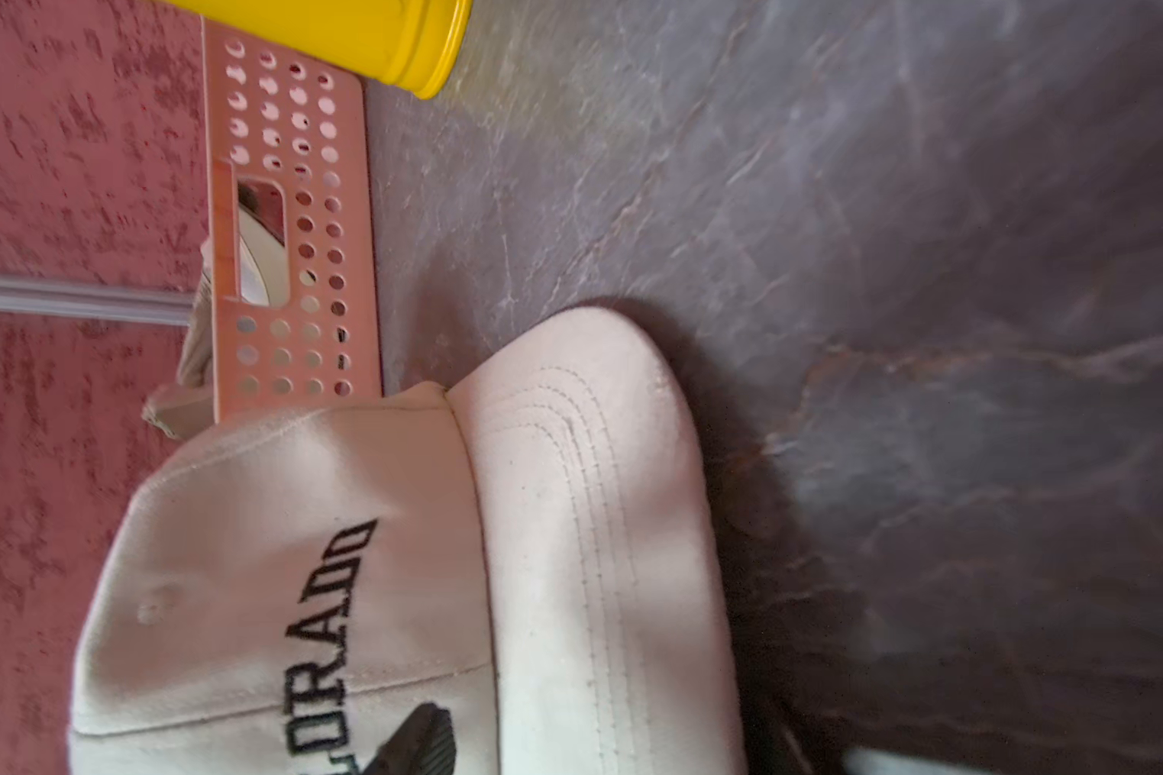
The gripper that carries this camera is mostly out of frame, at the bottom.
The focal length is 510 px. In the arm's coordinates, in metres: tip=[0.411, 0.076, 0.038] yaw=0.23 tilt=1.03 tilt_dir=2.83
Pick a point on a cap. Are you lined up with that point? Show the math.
Cap: at (457, 550)
Where the gripper would land if lowered vertically: (620, 723)
Offset right in the picture ≈ -0.063 m
Offset up in the picture ≈ 0.021 m
Picture right, in the arm's axes = (cos(yaw), sin(yaw)) = (cos(0.23), sin(0.23)) = (0.974, 0.228)
Picture up, in the arm's axes = (-sin(yaw), cos(yaw)) = (-0.228, 0.974)
Move = offset right × picture right + offset up × picture up = -0.063 × (0.974, 0.228) + 0.021 × (-0.228, 0.974) = (-0.066, 0.006) m
New position = tip + move = (0.411, 0.076) + (-0.066, 0.006) = (0.345, 0.082) m
Distance to move = √((-0.066)² + 0.006²) = 0.066 m
Lined up (within 0.02 m)? 0.066 ≥ 0.02, so no
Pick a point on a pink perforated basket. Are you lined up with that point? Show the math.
Pink perforated basket: at (284, 108)
Where the gripper would land if lowered vertically: (620, 723)
Offset right in the picture ≈ -0.267 m
Offset up in the picture ≈ 0.224 m
Picture right, in the arm's axes = (cos(yaw), sin(yaw)) = (cos(0.23), sin(0.23)) = (0.974, 0.228)
Picture up, in the arm's axes = (-sin(yaw), cos(yaw)) = (-0.228, 0.974)
Move = offset right × picture right + offset up × picture up = -0.267 × (0.974, 0.228) + 0.224 × (-0.228, 0.974) = (-0.311, 0.157) m
New position = tip + move = (0.411, 0.076) + (-0.311, 0.157) = (0.100, 0.233) m
Distance to move = √((-0.311)² + 0.157²) = 0.348 m
Lined up (within 0.02 m)? 0.348 ≥ 0.02, so no
